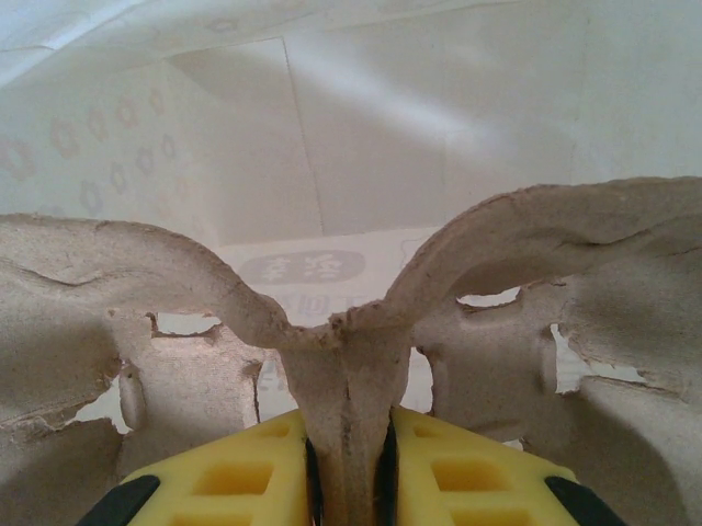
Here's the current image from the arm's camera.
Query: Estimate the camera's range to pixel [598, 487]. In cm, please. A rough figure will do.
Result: ~11cm.
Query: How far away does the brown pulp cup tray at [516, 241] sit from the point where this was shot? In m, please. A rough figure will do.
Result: ~0.08m.
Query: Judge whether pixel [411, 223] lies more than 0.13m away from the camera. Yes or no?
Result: Yes.
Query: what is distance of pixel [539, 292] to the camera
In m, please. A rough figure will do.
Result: ~0.10m.
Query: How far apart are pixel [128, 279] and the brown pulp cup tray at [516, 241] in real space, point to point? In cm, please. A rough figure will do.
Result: ~7cm.
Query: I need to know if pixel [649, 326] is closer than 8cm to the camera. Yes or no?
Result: No.
